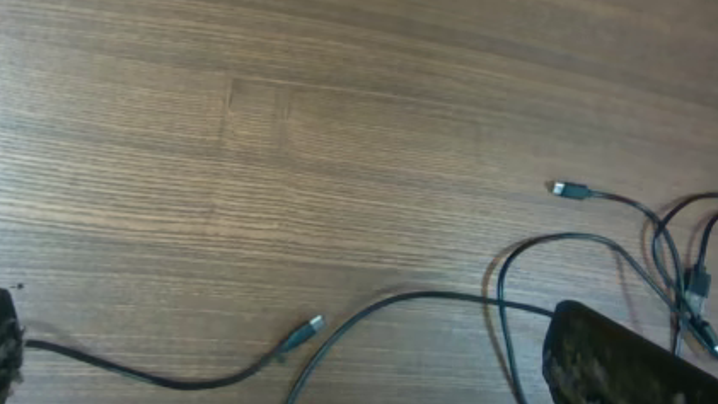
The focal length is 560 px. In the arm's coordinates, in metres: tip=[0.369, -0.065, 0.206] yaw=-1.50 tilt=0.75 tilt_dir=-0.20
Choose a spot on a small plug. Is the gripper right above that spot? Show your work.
Small plug: pixel (570, 190)
Where the gripper would land: (186, 289)
Offset right in the image ~ 0.254 m
Offset up in the image ~ 0.066 m
Image right, in the arm's axes = (cos(yaw), sin(yaw)) = (cos(-1.50), sin(-1.50)) = (0.071, -0.997)
Image up, in the arm's axes = (-sin(yaw), cos(yaw)) = (0.997, 0.071)
Move = offset right * image right + offset up * image up = 0.254 * (0.071, -0.997) + 0.066 * (0.997, 0.071) = (0.084, -0.249) m
Goal = tip + move = (0.369, -0.065) + (0.084, -0.249) = (0.453, -0.314) m
Length of the move = sqrt(0.084**2 + (-0.249)**2) = 0.263 m
Lined up (within 0.02 m)? 0.263 >= 0.02, so no
